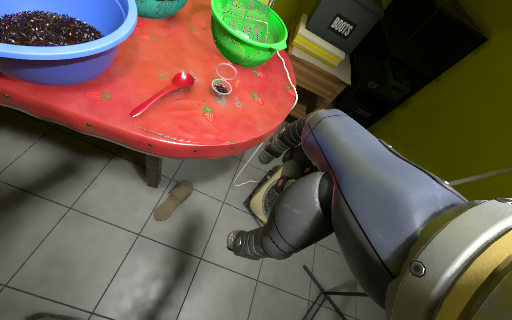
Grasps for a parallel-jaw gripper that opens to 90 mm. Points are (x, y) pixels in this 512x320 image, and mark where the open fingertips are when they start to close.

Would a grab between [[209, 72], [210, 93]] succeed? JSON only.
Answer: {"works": false, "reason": "finger_hits_object"}

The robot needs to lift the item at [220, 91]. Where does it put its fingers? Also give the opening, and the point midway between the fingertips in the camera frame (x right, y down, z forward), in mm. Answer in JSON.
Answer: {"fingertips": [[208, 88], [230, 97]], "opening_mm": 61, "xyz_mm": [-94, -173, 567]}

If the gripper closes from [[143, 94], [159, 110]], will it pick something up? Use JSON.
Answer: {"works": false, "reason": "off_balance"}

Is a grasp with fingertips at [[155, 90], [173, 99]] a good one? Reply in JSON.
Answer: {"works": true}

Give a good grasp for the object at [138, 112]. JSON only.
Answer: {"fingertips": [[156, 91], [187, 93]]}

